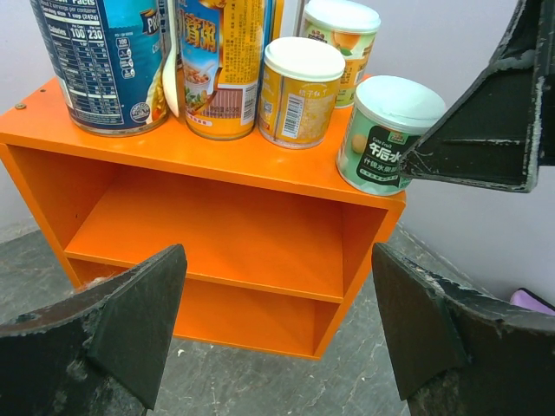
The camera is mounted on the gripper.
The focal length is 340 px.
<question>Depth comparison between the spot at (297, 26) and the spot at (379, 346): which is farther?</question>
<answer>The spot at (297, 26) is further away.</answer>
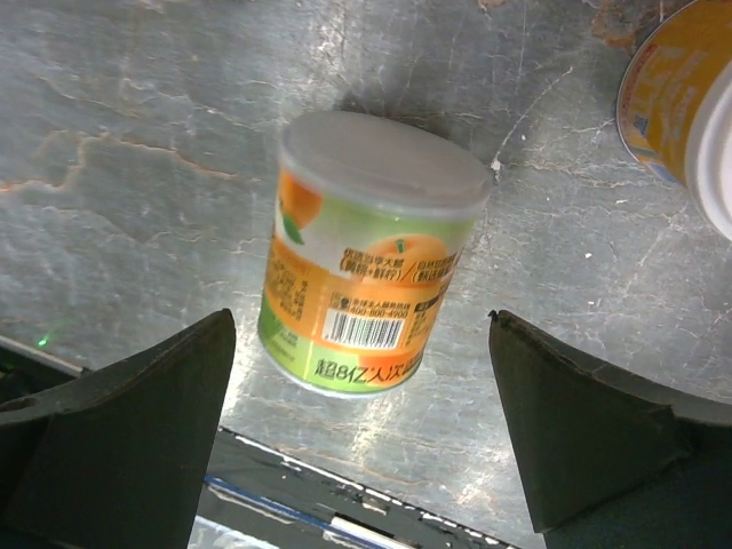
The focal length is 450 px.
<question>Depth comparison between the spot at (591, 402) and the spot at (363, 446): which is farther?</question>
<answer>The spot at (363, 446) is further away.</answer>
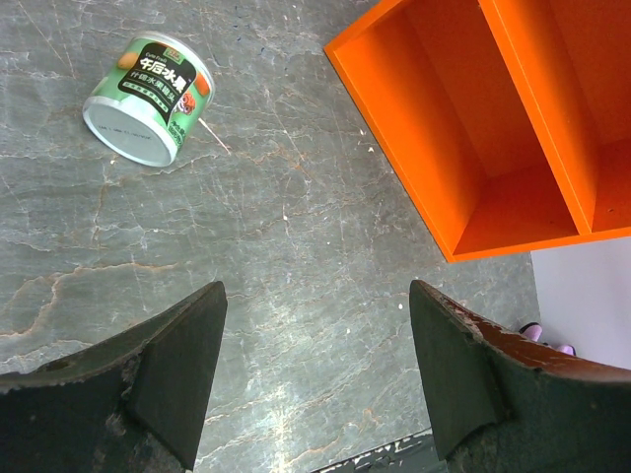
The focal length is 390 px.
<question>Depth comparison between the spot at (524, 193) and the spot at (589, 170): which is farther?</question>
<answer>The spot at (524, 193) is further away.</answer>
